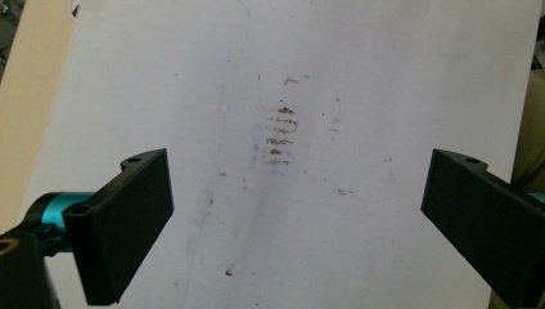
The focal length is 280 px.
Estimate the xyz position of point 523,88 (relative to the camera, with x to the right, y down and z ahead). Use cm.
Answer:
(25.9, -6.7, 28.4)

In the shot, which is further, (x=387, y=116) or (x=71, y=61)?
(x=71, y=61)

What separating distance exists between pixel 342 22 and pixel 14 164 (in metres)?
0.41

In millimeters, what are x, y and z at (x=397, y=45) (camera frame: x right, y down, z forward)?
(135, -115, 296)

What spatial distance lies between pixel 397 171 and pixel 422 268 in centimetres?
9.8

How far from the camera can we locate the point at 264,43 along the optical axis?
0.30 m

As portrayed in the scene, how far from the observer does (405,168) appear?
0.932ft

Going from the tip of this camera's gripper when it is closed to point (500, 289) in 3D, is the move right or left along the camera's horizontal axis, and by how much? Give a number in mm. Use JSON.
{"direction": "right", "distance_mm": 48}

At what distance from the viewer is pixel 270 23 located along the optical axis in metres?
0.31

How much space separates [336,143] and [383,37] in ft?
0.41

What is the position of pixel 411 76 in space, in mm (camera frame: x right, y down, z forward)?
(148, -81, 292)

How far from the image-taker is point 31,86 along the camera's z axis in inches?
12.97

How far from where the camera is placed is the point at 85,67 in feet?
1.04

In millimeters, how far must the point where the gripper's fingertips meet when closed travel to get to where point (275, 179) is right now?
180

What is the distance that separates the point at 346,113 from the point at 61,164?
0.32 meters

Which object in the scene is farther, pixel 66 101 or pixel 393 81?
pixel 66 101

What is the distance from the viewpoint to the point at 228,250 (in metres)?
0.29

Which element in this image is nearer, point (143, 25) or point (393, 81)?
point (393, 81)

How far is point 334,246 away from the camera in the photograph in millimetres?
282

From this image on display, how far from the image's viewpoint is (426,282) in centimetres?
27.3

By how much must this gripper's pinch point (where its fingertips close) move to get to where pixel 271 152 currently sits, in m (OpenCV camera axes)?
(-0.010, -0.008, 0.182)

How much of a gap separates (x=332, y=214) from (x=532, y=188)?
337 mm

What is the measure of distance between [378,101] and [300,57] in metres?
0.10

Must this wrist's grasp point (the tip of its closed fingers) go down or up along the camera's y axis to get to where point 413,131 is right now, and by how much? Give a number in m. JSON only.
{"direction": "up", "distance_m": 0.029}

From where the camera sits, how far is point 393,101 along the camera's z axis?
29.1 cm
